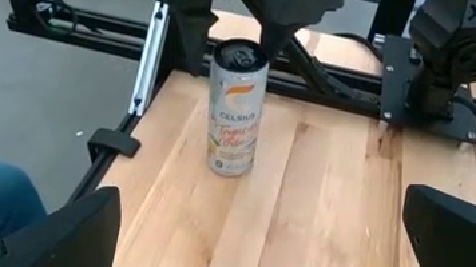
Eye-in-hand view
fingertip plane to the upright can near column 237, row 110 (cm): 31.2
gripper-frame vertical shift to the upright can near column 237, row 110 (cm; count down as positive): 8.1
